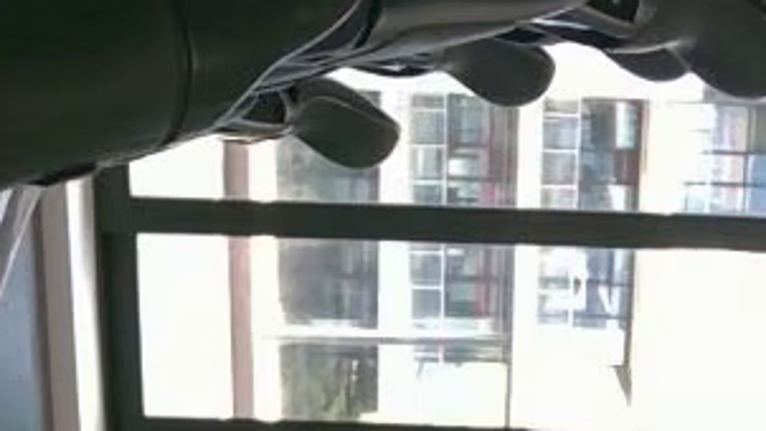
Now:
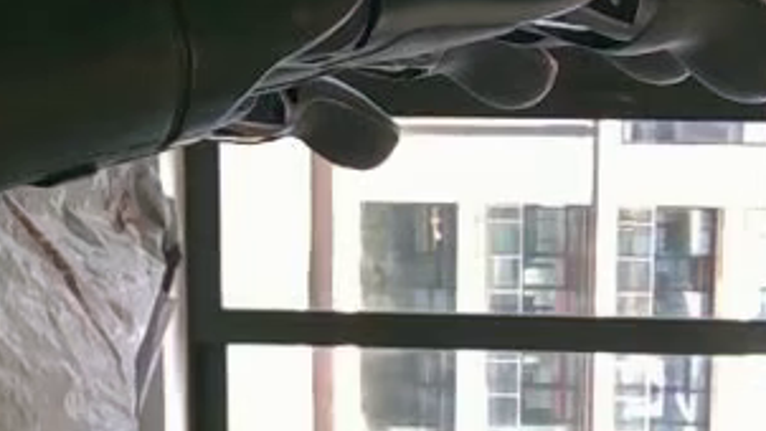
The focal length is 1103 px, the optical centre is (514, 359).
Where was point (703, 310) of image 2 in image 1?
[627, 204]
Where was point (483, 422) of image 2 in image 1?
[406, 314]
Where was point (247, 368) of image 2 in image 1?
[159, 258]
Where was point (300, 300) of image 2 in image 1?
[215, 189]
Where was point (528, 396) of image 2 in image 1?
[452, 289]
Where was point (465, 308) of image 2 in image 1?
[387, 198]
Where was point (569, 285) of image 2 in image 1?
[493, 176]
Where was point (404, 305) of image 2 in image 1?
[325, 195]
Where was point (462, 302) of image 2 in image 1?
[385, 193]
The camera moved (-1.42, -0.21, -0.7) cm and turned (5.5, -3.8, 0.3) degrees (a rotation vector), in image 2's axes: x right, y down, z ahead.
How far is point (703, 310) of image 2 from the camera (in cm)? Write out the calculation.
Match in image 1: (627, 204)
Lens distortion: small
With the camera's turn undone = (627, 204) rotated by (-5.5, 3.8, -0.3) degrees = (700, 309)
Disparity in x = 700 - 703 = -3 px, too small to triangulate
Estimated depth ~ 205.1 cm
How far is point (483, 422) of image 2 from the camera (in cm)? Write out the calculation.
Match in image 1: (406, 314)
Lens distortion: small
With the camera's turn undone = (406, 314) rotated by (-5.5, 3.8, -0.3) degrees = (480, 420)
Disparity in x = 480 - 483 = -3 px, too small to triangulate
Estimated depth ~ 213.2 cm
